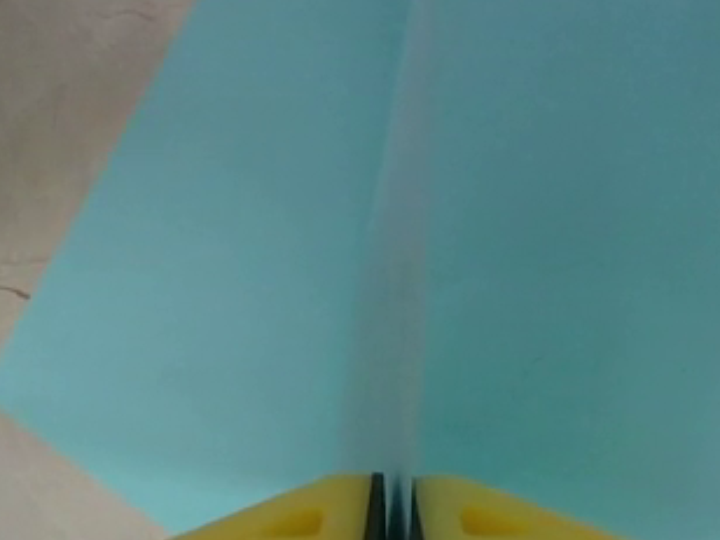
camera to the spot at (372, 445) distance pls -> 5.0 inches
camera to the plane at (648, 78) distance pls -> 4.3 inches
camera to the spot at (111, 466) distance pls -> 5.3 inches
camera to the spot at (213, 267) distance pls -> 4.9 inches
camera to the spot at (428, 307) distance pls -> 4.8 inches
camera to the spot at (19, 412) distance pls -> 5.4 inches
